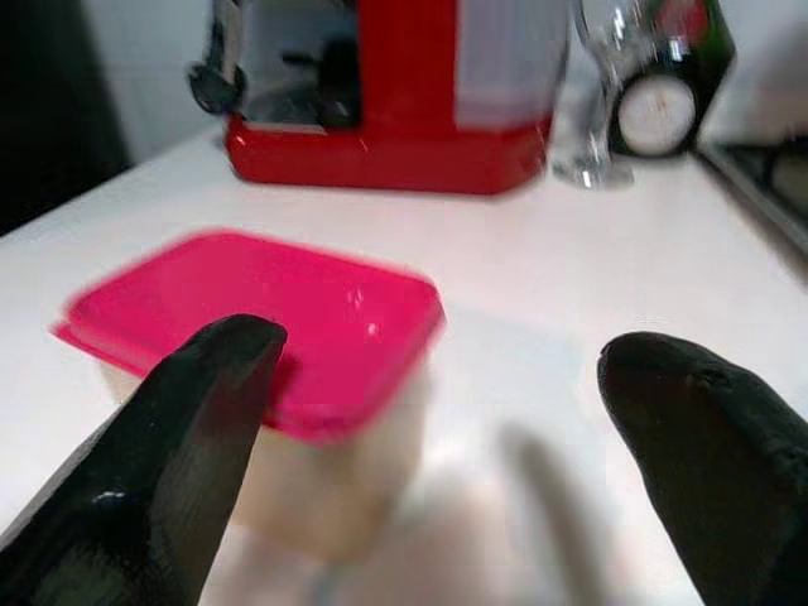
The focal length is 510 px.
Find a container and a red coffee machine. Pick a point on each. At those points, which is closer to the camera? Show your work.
Container: pixel (130, 322), depth ≈ 13.8 cm
Red coffee machine: pixel (433, 97), depth ≈ 35.4 cm
Compare the depths: 13.8 < 35.4
Answer: container
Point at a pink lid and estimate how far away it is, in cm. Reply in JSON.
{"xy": [360, 321], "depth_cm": 13.6}
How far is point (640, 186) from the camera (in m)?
0.416
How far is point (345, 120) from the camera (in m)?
0.389
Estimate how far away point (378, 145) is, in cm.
37.8
